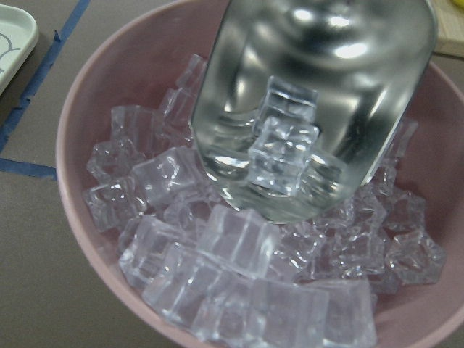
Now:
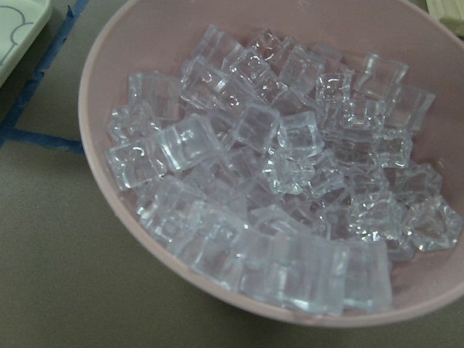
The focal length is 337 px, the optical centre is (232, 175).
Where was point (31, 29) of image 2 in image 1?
[18, 55]
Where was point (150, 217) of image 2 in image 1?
[130, 258]
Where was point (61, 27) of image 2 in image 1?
[48, 52]
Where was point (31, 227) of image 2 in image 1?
[14, 260]
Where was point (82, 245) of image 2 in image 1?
[66, 278]
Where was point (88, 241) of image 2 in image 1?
[72, 274]
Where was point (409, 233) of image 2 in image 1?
[393, 265]
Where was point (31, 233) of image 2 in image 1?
[14, 266]
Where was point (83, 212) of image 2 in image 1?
[67, 243]
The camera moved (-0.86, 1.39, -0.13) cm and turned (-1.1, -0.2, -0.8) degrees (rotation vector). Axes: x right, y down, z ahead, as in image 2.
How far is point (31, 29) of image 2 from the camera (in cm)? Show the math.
Match in image 1: (18, 55)
Lens distortion: small
With the camera's turn undone = (18, 55) rotated by (1.1, 0.2, 0.8) degrees = (20, 45)
Disparity in y = 45 - 29 = 16 px
Pixels from centre = 45 - 175 = -130 px
Depth = (focal length * move down - pixels from centre * move ahead) / disparity = (337 * 1.39 - (-130) * (-0.13)) / 16 = (468.43 - 16.9) / 16 = 451.53 / 16 = 28.2 cm
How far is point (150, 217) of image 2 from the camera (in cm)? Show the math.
Match in image 1: (130, 258)
Lens distortion: small
With the camera's turn undone = (130, 258) rotated by (1.1, 0.2, 0.8) degrees = (131, 250)
Disparity in y = 250 - 217 = 33 px
Pixels from centre = 250 - 175 = 75 px
Depth = (focal length * move down - pixels from centre * move ahead) / disparity = (337 * 1.39 - 75 * (-0.13)) / 33 = (468.43 - (-9.75)) / 33 = 478.18 / 33 = 14.5 cm
